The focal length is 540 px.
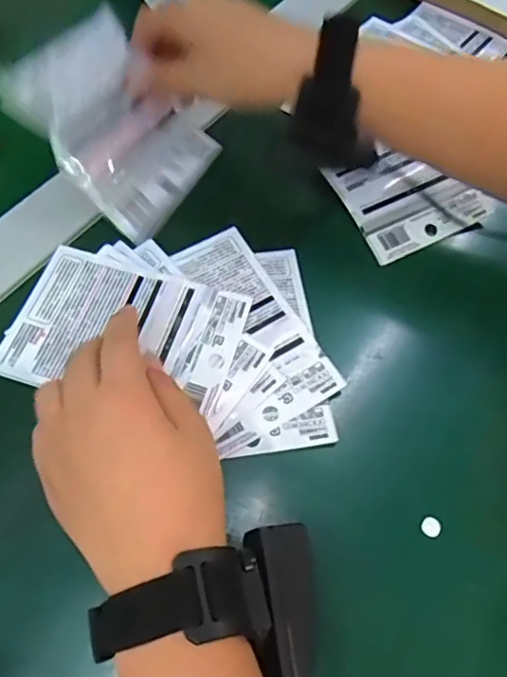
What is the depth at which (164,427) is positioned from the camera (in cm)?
25.9

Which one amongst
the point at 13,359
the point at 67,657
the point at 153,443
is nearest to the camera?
the point at 153,443

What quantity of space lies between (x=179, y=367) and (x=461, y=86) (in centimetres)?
22.3

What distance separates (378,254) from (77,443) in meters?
0.24

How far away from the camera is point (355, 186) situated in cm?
39.1

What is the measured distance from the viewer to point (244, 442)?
32.0 cm

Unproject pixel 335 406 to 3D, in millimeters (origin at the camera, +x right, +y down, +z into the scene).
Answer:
(51, 42, 342)

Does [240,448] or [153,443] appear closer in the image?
[153,443]

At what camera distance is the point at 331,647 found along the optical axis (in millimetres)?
301

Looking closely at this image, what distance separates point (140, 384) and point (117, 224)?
14.6 cm

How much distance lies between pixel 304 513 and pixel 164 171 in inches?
9.80

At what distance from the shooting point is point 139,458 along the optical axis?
9.49 inches

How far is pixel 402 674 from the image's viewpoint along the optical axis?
0.30 metres

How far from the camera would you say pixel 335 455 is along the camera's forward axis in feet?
1.10

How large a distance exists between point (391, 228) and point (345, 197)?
4.0cm

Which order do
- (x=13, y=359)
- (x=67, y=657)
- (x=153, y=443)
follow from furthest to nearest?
1. (x=13, y=359)
2. (x=67, y=657)
3. (x=153, y=443)

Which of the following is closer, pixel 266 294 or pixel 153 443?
pixel 153 443

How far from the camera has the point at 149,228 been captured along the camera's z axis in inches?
14.64

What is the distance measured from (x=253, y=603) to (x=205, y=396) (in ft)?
0.40

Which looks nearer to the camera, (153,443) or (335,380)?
(153,443)

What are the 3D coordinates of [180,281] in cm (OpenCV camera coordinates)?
(-4.9, -3.8, 36.1)

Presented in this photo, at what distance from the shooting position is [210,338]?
34.3cm

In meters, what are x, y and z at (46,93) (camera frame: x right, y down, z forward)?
(-0.127, -0.151, 0.329)
